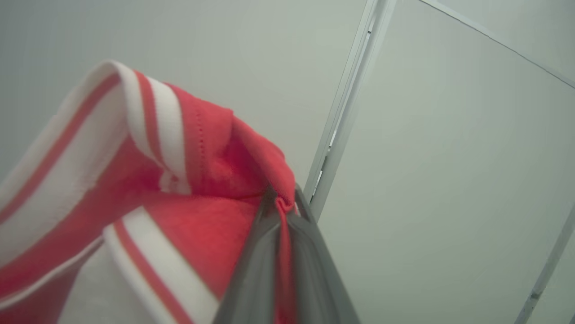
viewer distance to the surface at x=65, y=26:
0.45 m
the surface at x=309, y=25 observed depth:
0.56 m
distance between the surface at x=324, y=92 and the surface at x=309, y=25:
0.17 m
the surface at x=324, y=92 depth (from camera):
0.59 m
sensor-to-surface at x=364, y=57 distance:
0.59 m
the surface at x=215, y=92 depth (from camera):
0.54 m
